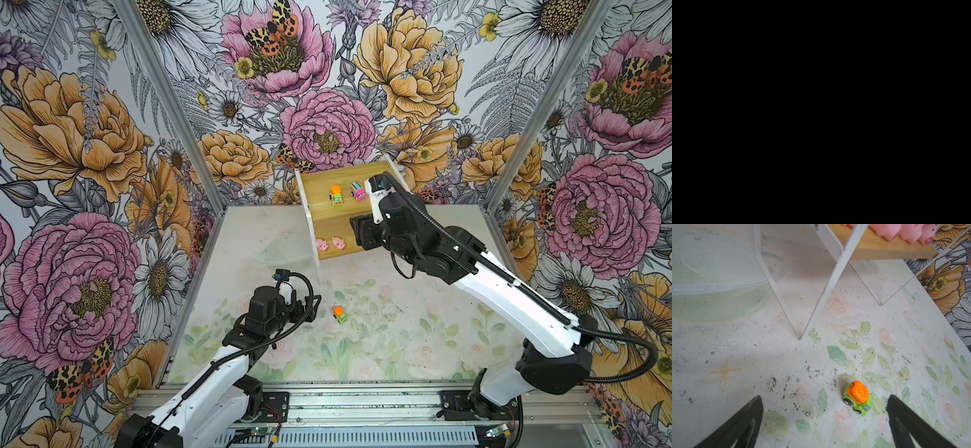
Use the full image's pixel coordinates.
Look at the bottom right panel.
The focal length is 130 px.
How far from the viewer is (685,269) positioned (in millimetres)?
207

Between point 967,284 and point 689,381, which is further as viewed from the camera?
point 967,284

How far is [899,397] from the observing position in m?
0.261

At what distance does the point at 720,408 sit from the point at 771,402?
0.181 ft

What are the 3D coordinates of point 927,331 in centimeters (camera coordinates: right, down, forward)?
(36.9, -1.4, 42.5)

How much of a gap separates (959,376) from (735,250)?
0.686m

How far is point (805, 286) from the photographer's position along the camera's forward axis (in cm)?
29.4

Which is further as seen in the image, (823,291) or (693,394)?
(693,394)

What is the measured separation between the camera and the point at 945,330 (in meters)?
0.488

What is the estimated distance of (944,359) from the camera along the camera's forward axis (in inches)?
15.44

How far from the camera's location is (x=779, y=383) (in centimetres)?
18.9

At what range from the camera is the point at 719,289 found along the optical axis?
0.214 meters

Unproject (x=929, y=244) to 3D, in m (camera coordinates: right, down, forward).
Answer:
(0.209, -0.165, 0.231)

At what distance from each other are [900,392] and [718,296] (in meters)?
0.382

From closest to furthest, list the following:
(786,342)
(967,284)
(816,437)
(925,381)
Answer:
(816,437) < (786,342) < (925,381) < (967,284)

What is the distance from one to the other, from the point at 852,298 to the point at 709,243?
325 mm

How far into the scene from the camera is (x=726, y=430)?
0.216ft
